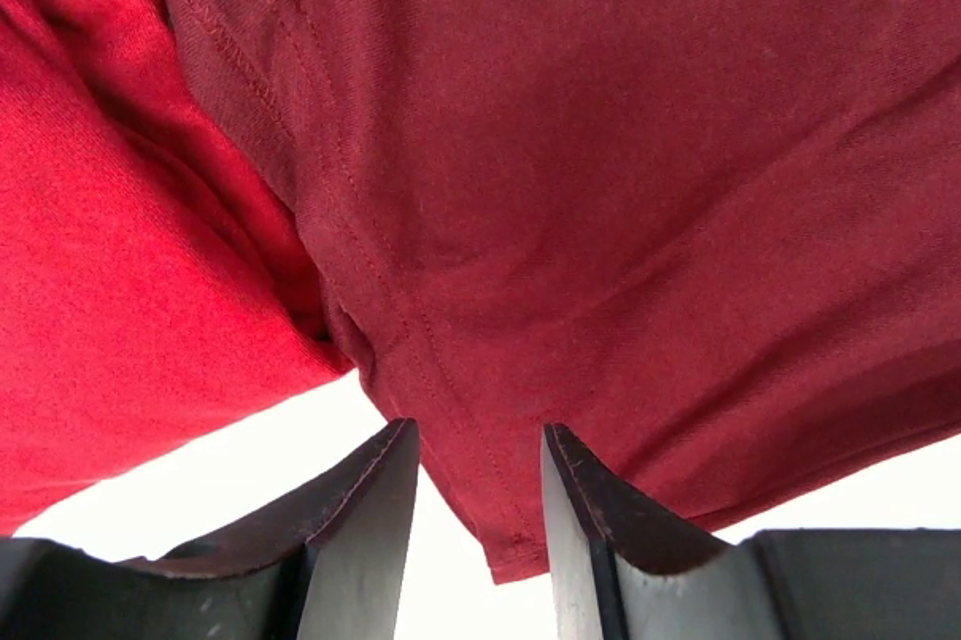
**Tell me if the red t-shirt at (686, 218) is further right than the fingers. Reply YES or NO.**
YES

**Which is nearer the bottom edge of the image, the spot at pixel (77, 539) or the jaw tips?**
The spot at pixel (77, 539) is closer to the bottom edge than the jaw tips.

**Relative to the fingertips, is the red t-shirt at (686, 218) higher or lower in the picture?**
In the picture, the red t-shirt at (686, 218) appears higher than the fingertips.

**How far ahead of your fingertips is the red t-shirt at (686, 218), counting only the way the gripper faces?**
About 5.8 cm along the axis.

